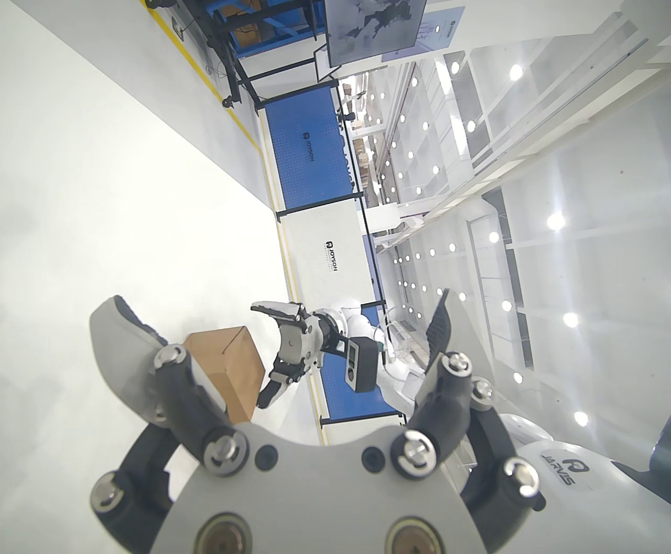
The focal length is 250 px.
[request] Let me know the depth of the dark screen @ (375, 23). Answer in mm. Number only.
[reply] 1753
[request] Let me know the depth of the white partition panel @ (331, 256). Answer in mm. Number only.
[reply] 3160
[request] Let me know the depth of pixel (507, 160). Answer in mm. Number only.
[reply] 3766
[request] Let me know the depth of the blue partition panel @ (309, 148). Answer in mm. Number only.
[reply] 3128
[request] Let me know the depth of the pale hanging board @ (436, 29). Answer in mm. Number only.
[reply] 2426
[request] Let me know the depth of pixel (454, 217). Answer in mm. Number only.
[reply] 5564
